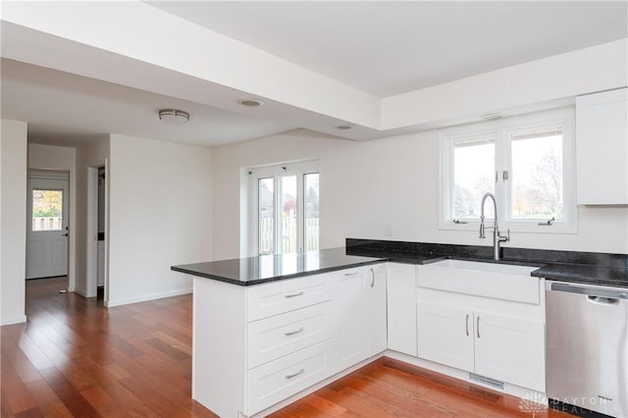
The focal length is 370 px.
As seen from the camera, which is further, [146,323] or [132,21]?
[146,323]

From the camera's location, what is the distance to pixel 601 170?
242 centimetres

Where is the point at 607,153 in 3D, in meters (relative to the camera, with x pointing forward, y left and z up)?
(2.40, -1.91, 0.36)

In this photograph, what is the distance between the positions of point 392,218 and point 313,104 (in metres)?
1.48

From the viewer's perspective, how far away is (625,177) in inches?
91.7

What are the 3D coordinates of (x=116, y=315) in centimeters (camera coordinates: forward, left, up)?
(448, 240, -129)

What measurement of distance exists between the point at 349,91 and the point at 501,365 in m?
2.40

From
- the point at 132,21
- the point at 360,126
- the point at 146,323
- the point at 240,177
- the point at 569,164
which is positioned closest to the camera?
the point at 132,21

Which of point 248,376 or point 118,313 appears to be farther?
point 118,313

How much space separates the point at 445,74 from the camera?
2910mm

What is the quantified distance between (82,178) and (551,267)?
623cm

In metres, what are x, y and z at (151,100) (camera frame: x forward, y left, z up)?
(3.50, 1.54, 1.03)

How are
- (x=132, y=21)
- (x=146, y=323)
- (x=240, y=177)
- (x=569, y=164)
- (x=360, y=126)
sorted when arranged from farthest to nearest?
(x=240, y=177)
(x=146, y=323)
(x=360, y=126)
(x=569, y=164)
(x=132, y=21)

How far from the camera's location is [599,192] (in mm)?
2432

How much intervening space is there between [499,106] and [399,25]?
46.2 inches

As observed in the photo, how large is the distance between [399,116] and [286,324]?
2140 millimetres

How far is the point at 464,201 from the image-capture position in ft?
11.0

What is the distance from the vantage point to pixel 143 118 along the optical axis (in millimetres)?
4141

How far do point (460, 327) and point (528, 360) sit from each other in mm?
459

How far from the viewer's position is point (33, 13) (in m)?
1.57

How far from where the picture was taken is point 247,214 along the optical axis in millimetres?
5570

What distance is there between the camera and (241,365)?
2117 millimetres

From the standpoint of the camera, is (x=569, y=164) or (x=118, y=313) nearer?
(x=569, y=164)
